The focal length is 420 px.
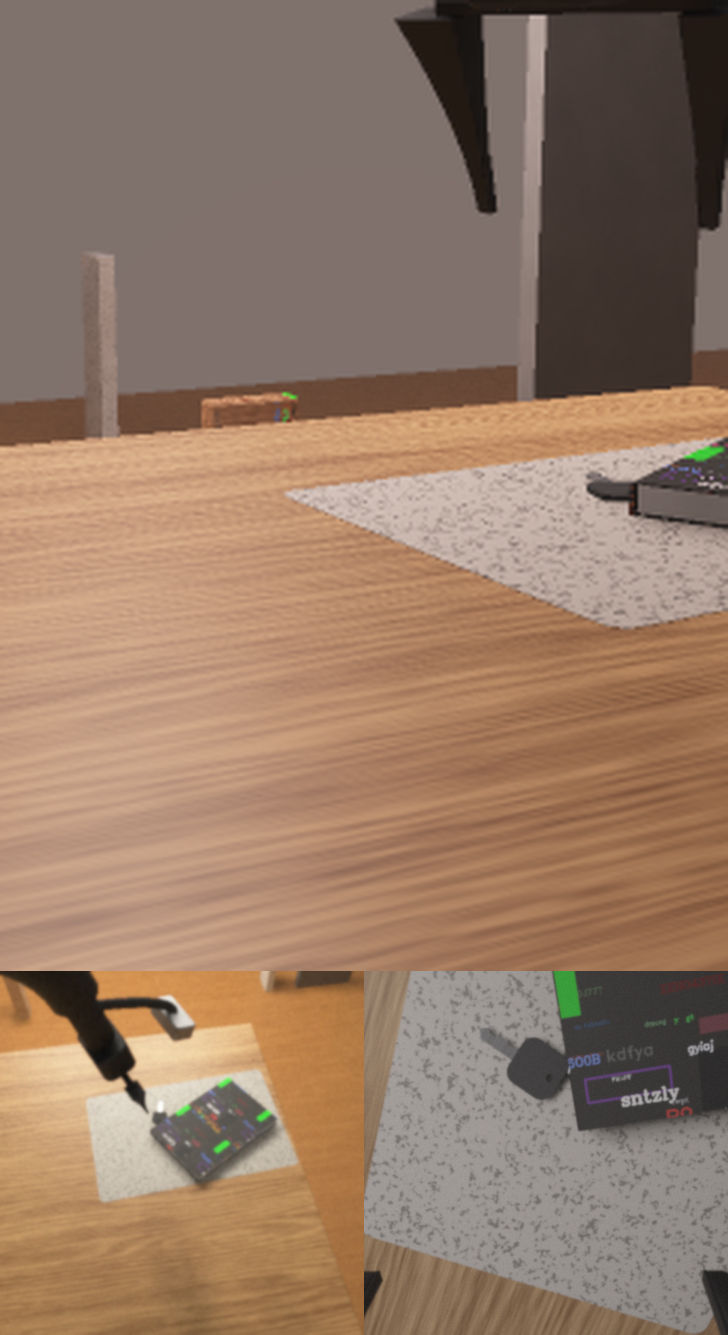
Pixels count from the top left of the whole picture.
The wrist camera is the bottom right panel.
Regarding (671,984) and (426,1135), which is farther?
(426,1135)

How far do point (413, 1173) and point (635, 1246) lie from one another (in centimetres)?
13.3

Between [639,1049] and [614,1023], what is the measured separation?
0.056 feet

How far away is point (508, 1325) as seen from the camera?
10.27 inches

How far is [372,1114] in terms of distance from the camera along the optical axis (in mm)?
231

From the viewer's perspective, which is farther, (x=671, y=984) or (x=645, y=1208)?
(x=645, y=1208)

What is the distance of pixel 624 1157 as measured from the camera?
226 millimetres

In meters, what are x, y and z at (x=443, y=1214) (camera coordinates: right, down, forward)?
(-0.059, 0.035, 0.243)

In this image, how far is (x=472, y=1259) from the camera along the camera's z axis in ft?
0.82

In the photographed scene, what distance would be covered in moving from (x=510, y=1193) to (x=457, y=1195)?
30mm

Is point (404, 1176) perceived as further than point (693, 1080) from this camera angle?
Yes

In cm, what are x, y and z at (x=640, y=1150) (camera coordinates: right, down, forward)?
(5.1, -0.1, 22.4)

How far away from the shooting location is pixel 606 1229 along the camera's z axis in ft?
0.78

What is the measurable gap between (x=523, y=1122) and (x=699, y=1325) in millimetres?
163

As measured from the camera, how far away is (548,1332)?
0.853ft

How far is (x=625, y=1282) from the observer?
24.6 centimetres

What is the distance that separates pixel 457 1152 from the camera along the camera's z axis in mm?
233

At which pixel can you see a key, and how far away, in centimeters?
[530, 1064], 21.4 centimeters
